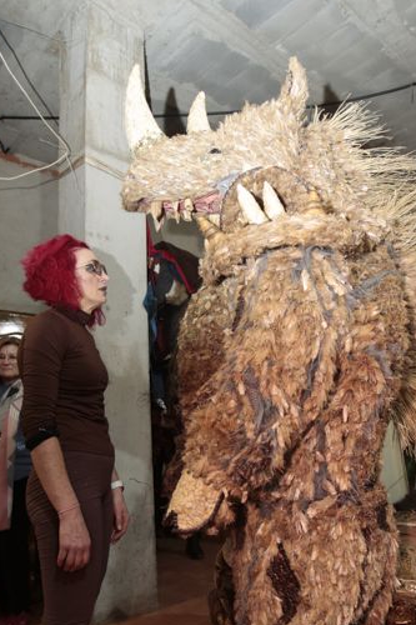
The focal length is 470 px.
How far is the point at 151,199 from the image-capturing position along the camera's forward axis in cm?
186

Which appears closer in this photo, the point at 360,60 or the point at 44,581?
the point at 44,581

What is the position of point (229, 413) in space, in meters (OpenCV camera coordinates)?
(0.07, 0.29, 1.33)

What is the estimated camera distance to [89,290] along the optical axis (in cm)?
189

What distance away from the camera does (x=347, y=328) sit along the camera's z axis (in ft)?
4.43

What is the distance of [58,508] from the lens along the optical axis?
4.91 feet

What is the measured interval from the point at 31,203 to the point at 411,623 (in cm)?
653

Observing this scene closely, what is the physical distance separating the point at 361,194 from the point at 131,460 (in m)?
2.32

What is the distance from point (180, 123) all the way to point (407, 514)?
5114mm

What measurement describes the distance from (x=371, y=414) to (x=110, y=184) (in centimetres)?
284

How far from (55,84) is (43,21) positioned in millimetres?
868

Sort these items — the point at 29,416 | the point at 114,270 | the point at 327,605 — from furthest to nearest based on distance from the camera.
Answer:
the point at 114,270 → the point at 29,416 → the point at 327,605

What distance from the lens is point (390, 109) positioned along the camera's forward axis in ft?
18.5

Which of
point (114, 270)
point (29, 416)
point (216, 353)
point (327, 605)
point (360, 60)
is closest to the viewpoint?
point (327, 605)

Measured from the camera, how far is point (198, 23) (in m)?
4.48

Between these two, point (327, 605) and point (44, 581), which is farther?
point (44, 581)

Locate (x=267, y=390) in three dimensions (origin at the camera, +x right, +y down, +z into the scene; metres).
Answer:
(0.17, 0.22, 1.30)

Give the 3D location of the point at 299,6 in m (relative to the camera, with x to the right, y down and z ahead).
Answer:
(0.83, -2.64, 4.34)

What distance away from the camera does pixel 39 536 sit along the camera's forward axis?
1578mm

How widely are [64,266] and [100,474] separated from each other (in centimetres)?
78

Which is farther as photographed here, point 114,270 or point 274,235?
point 114,270

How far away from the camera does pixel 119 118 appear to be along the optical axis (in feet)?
12.9

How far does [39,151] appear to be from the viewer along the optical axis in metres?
6.73
